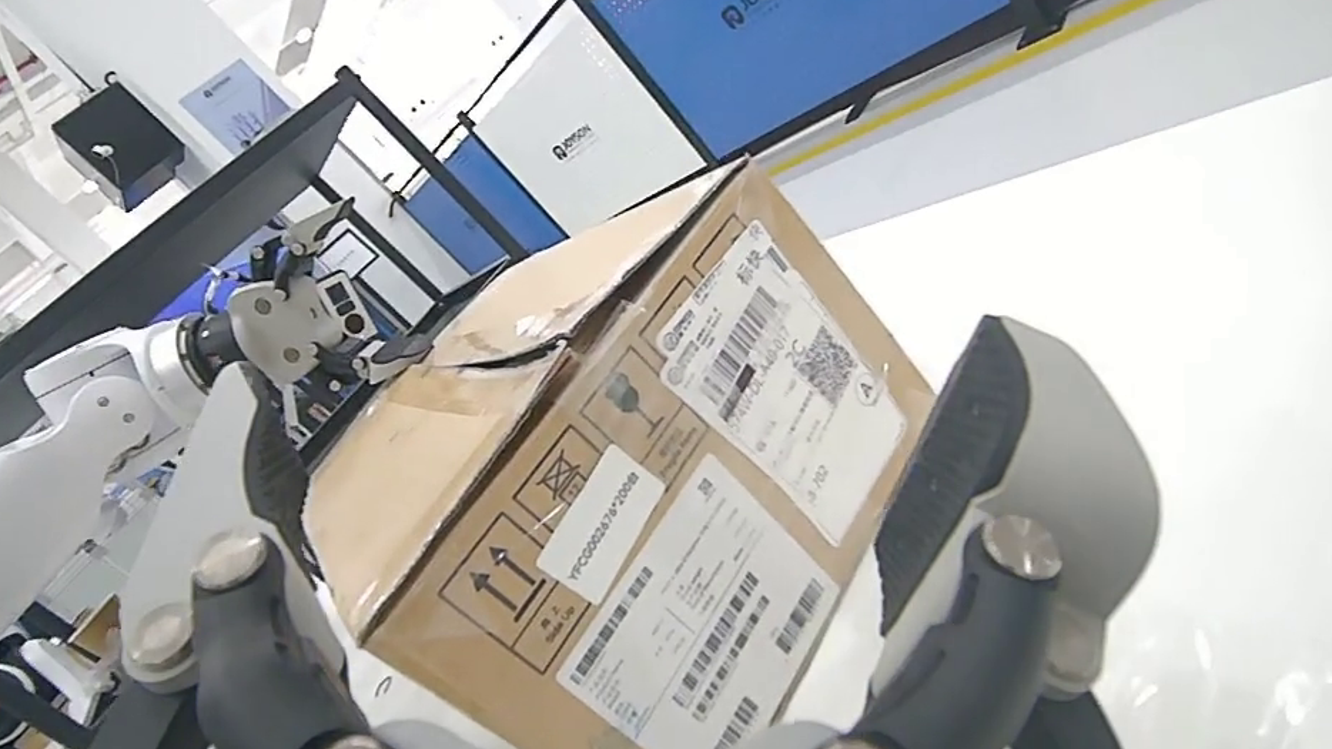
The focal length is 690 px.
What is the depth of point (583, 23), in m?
3.036
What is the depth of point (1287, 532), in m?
0.202
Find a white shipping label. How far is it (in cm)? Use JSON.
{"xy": [622, 494], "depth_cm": 24.8}
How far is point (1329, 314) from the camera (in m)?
0.235
